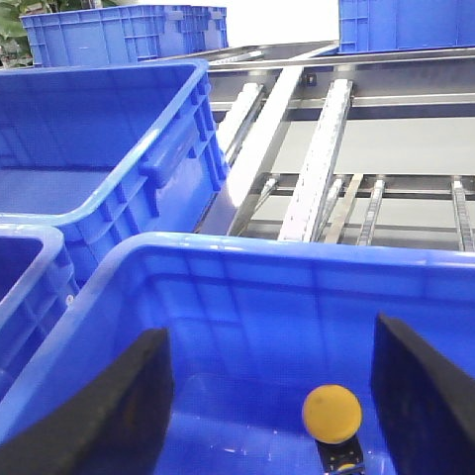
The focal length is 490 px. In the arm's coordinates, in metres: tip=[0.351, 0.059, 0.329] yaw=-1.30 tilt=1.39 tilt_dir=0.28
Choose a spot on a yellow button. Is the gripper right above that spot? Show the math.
Yellow button: at (332, 414)
Going straight down, the gripper lands: below the picture
Offset right in the picture ≈ 0.025 m
Offset up in the picture ≈ 0.130 m
Picture right, in the arm's axes = (cos(yaw), sin(yaw)) = (cos(-1.30), sin(-1.30)) = (0.267, -0.964)
Picture up, in the arm's axes = (-sin(yaw), cos(yaw)) = (0.964, 0.267)
Move = offset right × picture right + offset up × picture up = 0.025 × (0.267, -0.964) + 0.130 × (0.964, 0.267) = (0.132, 0.011) m
New position = tip + move = (0.351, 0.059) + (0.132, 0.011) = (0.483, 0.070) m
Distance to move = √(0.132² + 0.011²) = 0.132 m
Lined up (within 0.02 m)? 0.132 ≥ 0.02, so no
